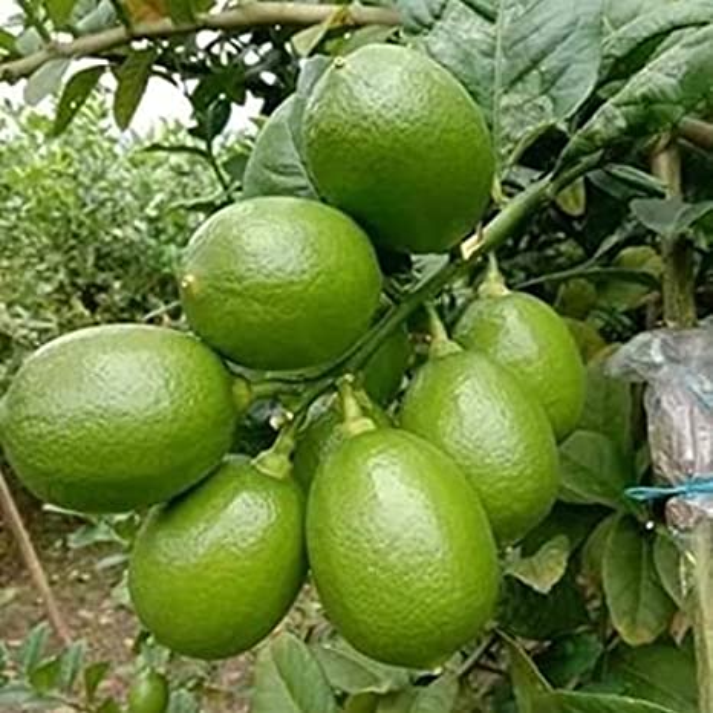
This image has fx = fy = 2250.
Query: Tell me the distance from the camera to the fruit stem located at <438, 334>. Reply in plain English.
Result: The fruit stem located at <438, 334> sits 0.742 m from the camera.
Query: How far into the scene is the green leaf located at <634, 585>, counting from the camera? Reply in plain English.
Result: The depth of the green leaf located at <634, 585> is 0.933 m.
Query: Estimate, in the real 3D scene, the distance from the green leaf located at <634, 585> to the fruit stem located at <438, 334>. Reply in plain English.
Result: The vector from the green leaf located at <634, 585> to the fruit stem located at <438, 334> has a length of 0.233 m.
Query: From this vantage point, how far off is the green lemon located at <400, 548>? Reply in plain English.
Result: From the look of it, the green lemon located at <400, 548> is 0.684 m from the camera.
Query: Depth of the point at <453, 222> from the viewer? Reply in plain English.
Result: Along the camera's viewing axis, the point at <453, 222> is 0.719 m out.
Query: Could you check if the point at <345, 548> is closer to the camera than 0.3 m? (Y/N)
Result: N
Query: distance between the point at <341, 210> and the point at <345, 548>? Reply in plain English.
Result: The Euclidean distance from the point at <341, 210> to the point at <345, 548> measures 0.110 m.
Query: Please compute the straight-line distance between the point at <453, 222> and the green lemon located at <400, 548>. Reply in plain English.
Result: As the crow flies, the point at <453, 222> to the green lemon located at <400, 548> is 0.108 m.
